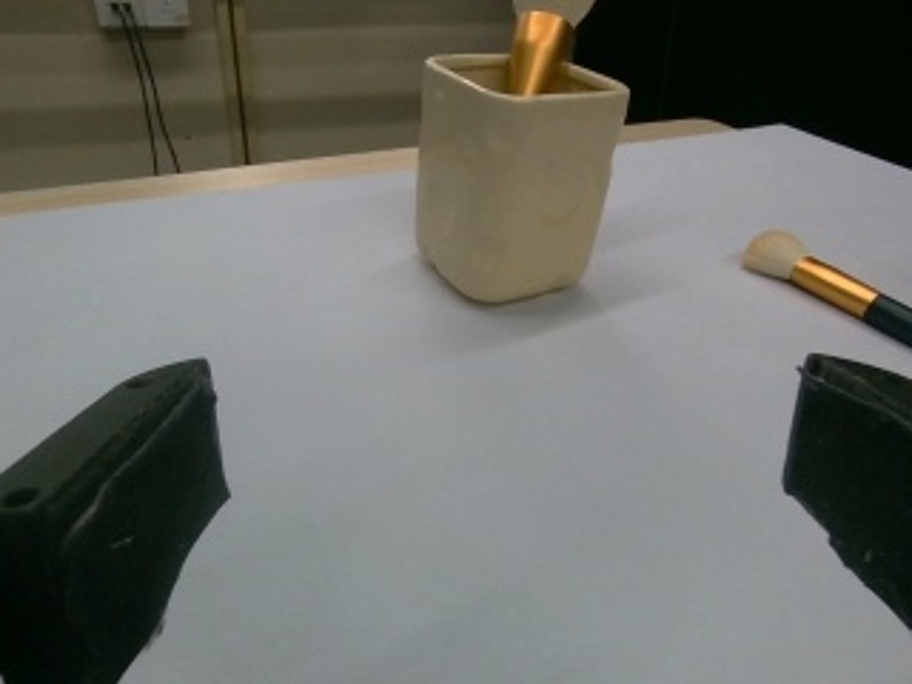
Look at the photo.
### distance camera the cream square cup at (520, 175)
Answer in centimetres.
Maybe 27.9 centimetres.

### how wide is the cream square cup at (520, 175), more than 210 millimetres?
nope

